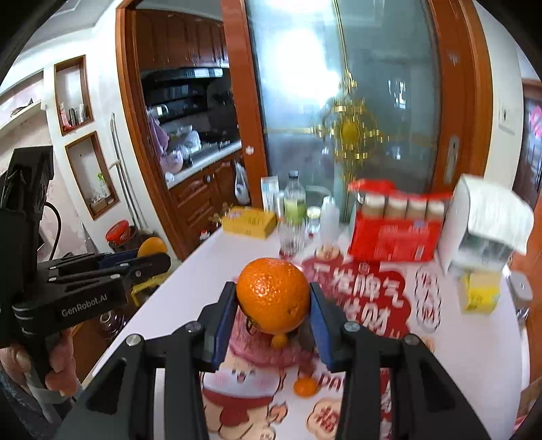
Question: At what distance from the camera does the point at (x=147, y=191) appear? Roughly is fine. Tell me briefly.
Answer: Approximately 117 centimeters.

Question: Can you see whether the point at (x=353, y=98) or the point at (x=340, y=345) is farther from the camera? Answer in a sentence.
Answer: I'd go with the point at (x=353, y=98).

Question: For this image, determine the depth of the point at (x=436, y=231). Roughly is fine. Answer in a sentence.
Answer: The camera is 45 centimeters from the point at (x=436, y=231).

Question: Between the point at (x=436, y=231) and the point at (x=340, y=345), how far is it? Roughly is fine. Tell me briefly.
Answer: Straight line: 58 centimeters.

